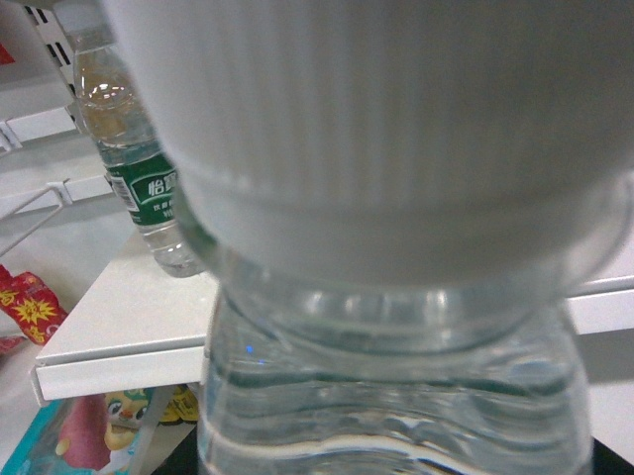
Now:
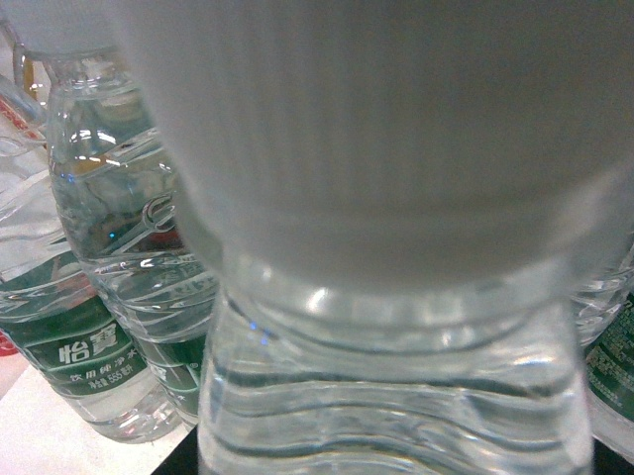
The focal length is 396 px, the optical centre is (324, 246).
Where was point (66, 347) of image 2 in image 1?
[153, 181]
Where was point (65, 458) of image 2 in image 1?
[147, 290]
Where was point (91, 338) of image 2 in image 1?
[165, 176]
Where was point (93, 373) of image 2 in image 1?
[167, 202]
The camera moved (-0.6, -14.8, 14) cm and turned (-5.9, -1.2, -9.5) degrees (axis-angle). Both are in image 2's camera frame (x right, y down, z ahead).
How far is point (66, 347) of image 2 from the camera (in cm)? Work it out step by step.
Same point in image 1: (153, 181)
Lens distortion: small
Corrected for the turn = (153, 181) rotated by (5.9, 1.2, 9.5) degrees = (175, 112)
Parallax in y = 112 - 347 = -235 px
Pixels from centre = 112 - 246 = -134 px
Depth = (focal length * move down - pixels from centre * move ahead) / parallax = (396 * (-14.8) - (-134) * 14) / (-235) = (-5860.8 - (-1876)) / (-235) = -3984.8 / (-235) = 17.0 cm
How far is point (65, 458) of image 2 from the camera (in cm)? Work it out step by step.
Same point in image 1: (147, 290)
Lens distortion: small
Corrected for the turn = (147, 290) rotated by (5.9, 1.2, 9.5) degrees = (156, 220)
Parallax in y = 220 - 458 = -238 px
Pixels from centre = 220 - 246 = -26 px
Depth = (focal length * move down - pixels from centre * move ahead) / parallax = (396 * (-14.8) - (-26) * 14) / (-238) = (-5860.8 - (-364)) / (-238) = -5496.8 / (-238) = 23.1 cm
